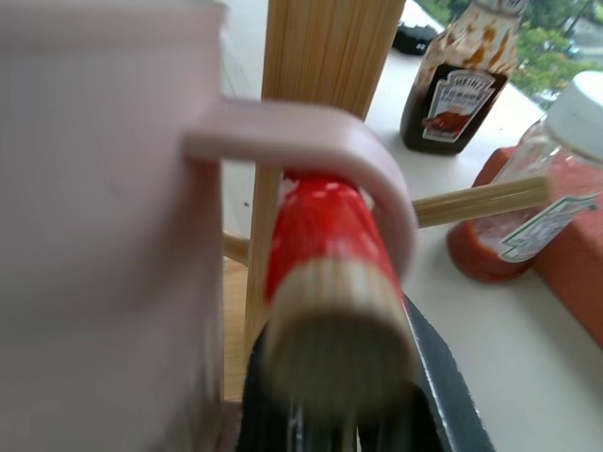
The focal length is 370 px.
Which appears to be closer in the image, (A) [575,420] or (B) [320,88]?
(B) [320,88]

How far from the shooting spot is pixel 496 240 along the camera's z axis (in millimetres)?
240

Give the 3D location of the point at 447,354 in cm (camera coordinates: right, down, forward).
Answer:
(2.8, 2.4, 6.8)

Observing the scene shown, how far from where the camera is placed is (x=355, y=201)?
62 mm

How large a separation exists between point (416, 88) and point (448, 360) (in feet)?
0.99

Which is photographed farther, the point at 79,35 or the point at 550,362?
the point at 550,362

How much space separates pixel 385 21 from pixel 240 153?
0.04 m

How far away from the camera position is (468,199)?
0.427 ft

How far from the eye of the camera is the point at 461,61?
287 millimetres

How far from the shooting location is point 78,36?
0.203 ft

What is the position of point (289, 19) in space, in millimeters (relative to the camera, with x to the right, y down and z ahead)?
(-1, -43, 77)

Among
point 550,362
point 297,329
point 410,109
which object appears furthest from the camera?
point 410,109

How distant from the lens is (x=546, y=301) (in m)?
0.26

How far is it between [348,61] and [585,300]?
263mm

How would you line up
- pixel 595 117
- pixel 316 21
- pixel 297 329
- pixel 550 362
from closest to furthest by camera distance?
1. pixel 297 329
2. pixel 316 21
3. pixel 595 117
4. pixel 550 362

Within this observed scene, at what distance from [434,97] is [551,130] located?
0.414 ft

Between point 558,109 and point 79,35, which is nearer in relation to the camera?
point 79,35

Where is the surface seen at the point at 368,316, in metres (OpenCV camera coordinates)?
(0.010, 0.012, 0.050)

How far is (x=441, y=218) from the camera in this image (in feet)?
0.43

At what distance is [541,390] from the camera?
0.22 m

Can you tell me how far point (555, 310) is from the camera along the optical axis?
260 mm

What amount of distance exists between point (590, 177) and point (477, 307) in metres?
0.11

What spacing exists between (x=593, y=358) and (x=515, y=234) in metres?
0.10
